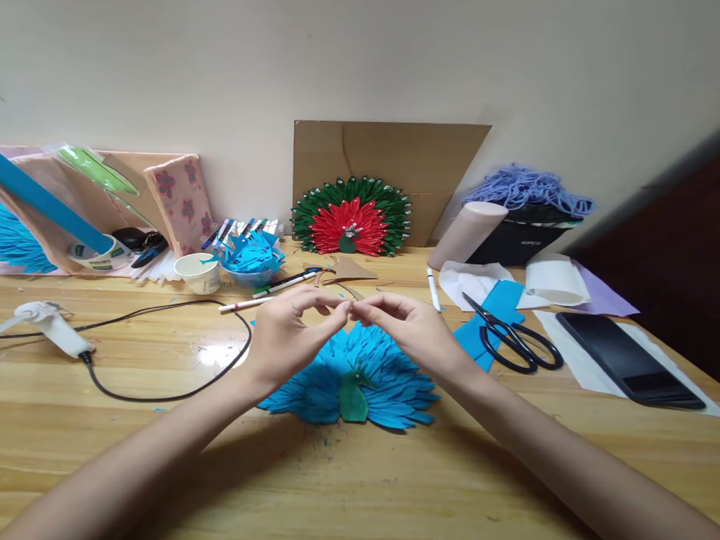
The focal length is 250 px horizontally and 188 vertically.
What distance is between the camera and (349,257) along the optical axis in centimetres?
53.4

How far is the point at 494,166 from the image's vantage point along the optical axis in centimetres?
52.0

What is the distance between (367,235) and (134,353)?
472 mm

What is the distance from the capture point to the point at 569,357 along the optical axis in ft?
1.426

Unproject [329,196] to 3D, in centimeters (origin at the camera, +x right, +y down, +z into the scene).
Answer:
(-6.0, -19.1, 47.4)

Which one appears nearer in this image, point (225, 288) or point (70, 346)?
point (70, 346)

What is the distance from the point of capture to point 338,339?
355 mm

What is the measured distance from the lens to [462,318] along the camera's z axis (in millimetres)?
453

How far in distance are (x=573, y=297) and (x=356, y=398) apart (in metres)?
0.433

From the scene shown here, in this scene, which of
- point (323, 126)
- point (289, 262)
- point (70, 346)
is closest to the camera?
point (70, 346)

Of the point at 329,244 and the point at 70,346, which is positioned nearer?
the point at 70,346

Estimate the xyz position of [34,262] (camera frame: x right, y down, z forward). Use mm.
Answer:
(-600, -15, 322)

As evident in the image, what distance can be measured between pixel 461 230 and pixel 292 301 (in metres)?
0.363

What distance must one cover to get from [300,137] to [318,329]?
41.2 cm

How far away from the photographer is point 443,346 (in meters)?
0.234

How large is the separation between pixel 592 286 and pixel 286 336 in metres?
0.611

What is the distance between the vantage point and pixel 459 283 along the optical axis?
1.708 feet

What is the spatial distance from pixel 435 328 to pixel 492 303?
11.40 inches

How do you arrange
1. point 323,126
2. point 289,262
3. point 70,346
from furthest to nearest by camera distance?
point 289,262 > point 323,126 > point 70,346

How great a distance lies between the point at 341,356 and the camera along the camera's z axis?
335 millimetres

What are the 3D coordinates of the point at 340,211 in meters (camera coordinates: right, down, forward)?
(-0.041, -0.157, 0.492)

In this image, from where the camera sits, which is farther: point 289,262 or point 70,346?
point 289,262

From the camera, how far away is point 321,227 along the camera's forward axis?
1.638 ft
